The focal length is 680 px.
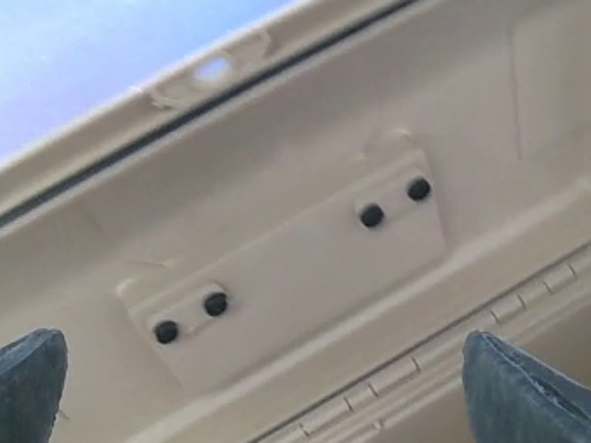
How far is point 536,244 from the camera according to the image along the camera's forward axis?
17.13 inches

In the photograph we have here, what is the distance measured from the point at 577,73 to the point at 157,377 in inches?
11.62

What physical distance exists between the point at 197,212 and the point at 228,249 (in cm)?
2.9

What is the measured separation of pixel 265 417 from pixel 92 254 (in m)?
0.161

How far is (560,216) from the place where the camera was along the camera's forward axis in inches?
17.40

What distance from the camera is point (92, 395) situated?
1.224ft

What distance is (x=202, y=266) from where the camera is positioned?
0.338 metres

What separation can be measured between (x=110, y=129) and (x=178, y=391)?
0.199 m

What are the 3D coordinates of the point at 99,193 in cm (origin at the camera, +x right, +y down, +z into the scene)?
(-8.4, -1.2, 29.2)

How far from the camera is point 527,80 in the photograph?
37.0cm

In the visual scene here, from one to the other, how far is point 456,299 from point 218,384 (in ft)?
0.518

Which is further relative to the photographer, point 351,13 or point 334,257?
point 334,257

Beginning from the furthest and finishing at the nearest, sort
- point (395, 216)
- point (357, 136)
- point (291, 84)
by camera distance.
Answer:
point (395, 216)
point (357, 136)
point (291, 84)

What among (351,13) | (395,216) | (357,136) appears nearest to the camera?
(351,13)

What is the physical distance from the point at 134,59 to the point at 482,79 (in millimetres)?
493

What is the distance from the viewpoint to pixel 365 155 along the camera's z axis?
0.340 meters

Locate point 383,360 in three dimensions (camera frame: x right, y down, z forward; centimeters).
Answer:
(5.4, 8.6, 41.5)

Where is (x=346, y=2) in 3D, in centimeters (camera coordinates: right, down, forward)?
(2.0, -8.5, 26.7)

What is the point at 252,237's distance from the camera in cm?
33.9

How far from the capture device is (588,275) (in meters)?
0.430

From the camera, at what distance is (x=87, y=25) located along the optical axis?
69.7 cm

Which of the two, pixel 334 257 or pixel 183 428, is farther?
pixel 183 428

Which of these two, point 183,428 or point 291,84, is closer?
point 291,84
